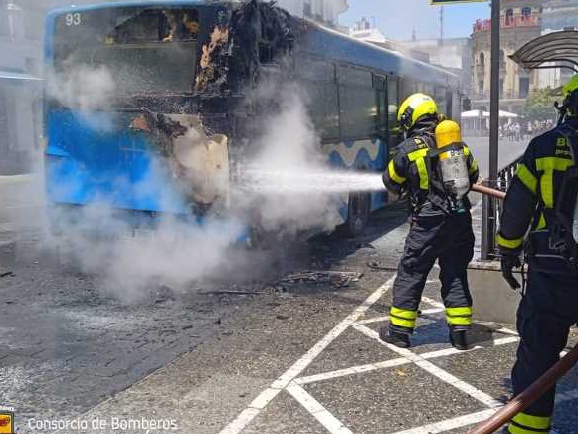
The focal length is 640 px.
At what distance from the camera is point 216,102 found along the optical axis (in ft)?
20.4

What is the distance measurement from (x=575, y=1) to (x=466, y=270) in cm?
6565

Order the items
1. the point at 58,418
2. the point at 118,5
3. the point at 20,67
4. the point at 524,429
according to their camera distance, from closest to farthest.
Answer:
the point at 524,429, the point at 58,418, the point at 118,5, the point at 20,67

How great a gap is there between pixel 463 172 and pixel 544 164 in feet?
5.46

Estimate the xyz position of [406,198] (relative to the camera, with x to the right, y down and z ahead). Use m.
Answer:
(0.92, -0.14, 5.01)

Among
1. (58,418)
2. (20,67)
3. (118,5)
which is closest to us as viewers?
(58,418)

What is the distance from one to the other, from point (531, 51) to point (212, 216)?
389 cm

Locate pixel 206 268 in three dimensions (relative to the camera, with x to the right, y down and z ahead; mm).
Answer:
(-867, 539, 6847)

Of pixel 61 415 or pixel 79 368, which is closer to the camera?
pixel 61 415

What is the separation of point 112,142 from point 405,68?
6.15 m

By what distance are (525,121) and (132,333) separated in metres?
59.9

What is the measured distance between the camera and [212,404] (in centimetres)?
381

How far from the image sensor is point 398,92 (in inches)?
427

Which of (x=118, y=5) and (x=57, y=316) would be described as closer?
(x=57, y=316)

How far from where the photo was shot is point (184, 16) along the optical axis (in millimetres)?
6359

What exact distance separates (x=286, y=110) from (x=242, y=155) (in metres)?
1.00

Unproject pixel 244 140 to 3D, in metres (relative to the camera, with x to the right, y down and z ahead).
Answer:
(-0.44, -0.75, 6.34)

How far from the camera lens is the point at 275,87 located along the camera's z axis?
678cm

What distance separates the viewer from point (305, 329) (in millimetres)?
5108

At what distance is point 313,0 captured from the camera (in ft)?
80.8

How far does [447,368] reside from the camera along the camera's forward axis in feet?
14.1

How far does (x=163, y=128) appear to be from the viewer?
21.1ft

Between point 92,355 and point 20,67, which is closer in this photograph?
point 92,355
